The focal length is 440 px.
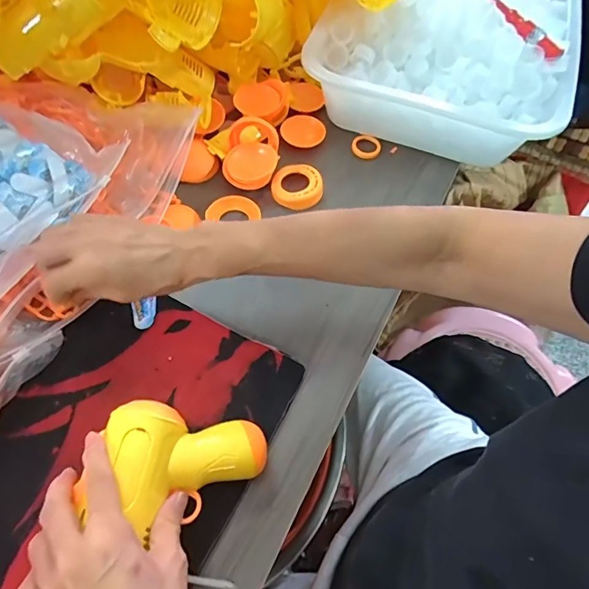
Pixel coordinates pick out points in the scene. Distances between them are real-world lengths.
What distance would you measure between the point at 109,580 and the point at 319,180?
15.97 inches

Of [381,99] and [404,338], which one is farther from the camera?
[404,338]

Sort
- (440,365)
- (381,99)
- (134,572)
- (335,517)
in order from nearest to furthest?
(134,572) → (381,99) → (335,517) → (440,365)

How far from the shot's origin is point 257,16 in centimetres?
42.8

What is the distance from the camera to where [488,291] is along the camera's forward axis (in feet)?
1.016

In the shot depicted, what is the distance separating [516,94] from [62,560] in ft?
1.905

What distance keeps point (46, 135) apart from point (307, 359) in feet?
1.080

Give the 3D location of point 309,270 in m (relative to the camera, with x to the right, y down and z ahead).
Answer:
(0.012, -0.020, 0.353)

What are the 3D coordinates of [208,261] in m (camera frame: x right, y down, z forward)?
(-0.069, -0.026, 0.353)

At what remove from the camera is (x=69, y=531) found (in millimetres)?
263

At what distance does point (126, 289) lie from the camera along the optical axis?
0.355 meters

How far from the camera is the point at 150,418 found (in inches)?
12.48

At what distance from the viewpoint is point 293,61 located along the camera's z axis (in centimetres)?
57.0

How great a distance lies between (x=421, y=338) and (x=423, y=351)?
5.1cm

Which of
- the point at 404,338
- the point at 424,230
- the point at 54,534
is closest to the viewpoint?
the point at 54,534

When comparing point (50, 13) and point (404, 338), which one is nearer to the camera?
point (50, 13)

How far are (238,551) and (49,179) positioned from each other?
36.6 centimetres

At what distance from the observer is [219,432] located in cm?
34.0

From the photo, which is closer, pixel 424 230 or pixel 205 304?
pixel 424 230

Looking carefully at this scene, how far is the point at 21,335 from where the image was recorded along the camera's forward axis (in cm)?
38.6

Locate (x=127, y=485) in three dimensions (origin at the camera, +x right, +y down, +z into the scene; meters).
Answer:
(-0.111, 0.126, 0.291)

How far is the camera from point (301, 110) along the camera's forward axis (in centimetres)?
56.9

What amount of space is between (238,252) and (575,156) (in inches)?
35.98
